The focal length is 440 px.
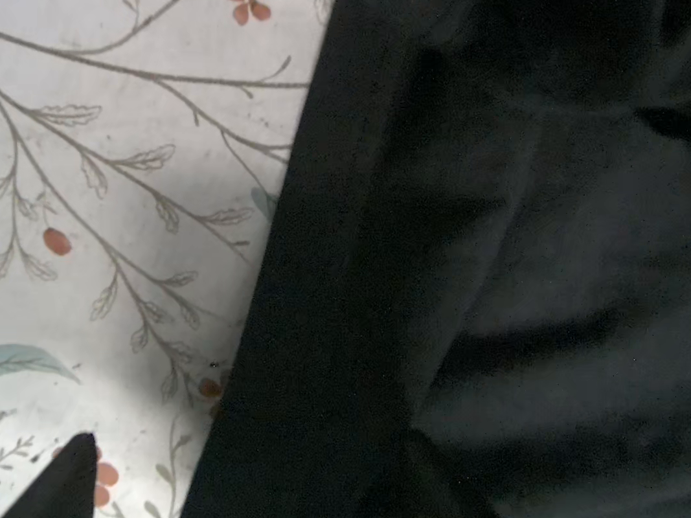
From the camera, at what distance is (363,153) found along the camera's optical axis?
12.3 cm

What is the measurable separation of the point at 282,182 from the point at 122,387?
7.1 cm

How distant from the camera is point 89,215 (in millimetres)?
105

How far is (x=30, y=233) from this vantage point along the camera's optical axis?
101 millimetres

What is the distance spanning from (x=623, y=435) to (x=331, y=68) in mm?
119

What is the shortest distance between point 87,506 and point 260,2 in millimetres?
119

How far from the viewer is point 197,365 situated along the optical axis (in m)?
0.123

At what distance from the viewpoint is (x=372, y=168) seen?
124 millimetres

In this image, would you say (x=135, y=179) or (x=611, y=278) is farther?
(x=611, y=278)

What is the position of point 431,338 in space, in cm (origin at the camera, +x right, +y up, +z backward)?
(2.1, -1.9, -12.9)

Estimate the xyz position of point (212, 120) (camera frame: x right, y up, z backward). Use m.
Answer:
(-0.036, 0.035, -0.111)

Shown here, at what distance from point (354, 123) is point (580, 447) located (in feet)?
0.329

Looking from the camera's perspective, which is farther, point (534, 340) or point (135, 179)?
point (534, 340)

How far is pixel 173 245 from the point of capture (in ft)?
0.374

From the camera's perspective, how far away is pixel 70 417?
0.374 ft

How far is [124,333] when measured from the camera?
11.4 cm

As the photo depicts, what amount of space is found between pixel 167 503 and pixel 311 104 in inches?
4.56

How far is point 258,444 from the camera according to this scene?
130 mm

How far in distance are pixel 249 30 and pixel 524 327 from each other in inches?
4.09

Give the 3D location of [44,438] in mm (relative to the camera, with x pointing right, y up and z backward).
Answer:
(-85, -48, -113)

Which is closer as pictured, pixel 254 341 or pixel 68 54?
pixel 68 54
